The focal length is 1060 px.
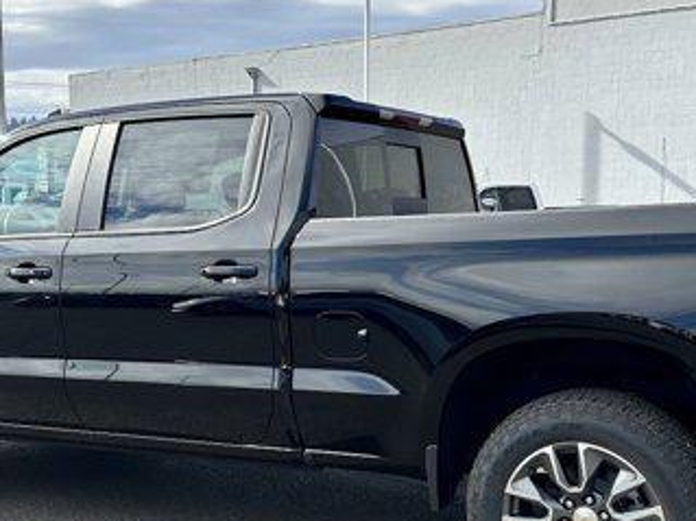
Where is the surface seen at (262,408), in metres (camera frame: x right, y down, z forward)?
(-0.32, 0.56, 3.99)

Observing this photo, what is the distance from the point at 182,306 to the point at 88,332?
51 cm

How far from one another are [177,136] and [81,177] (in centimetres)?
48

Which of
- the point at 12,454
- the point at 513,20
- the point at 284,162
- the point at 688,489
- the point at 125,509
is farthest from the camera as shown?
the point at 513,20

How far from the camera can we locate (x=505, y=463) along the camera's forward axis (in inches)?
138

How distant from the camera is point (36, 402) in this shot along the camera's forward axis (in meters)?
4.58

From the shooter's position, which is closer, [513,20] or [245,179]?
[245,179]

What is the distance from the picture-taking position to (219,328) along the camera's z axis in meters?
4.05

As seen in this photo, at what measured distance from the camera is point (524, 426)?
138 inches

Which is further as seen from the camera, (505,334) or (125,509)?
(125,509)

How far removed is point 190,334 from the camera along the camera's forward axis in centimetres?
413

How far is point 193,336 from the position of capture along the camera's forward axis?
412 cm

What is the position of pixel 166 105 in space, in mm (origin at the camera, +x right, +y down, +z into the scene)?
(-759, -646, 4544)

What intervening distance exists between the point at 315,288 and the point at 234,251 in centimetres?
39

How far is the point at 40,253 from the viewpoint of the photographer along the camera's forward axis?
4.53m

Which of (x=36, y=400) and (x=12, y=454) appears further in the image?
(x=12, y=454)

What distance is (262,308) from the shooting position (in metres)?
3.94

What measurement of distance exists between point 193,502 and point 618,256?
8.78 feet

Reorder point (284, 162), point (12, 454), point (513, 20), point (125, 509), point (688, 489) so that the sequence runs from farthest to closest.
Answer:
point (513, 20) > point (12, 454) > point (125, 509) > point (284, 162) > point (688, 489)

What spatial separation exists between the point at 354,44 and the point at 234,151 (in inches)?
946

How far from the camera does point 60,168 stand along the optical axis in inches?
184

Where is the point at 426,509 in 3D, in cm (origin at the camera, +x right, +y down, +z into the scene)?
(38, 120, 504)

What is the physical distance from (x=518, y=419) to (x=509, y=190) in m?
2.33
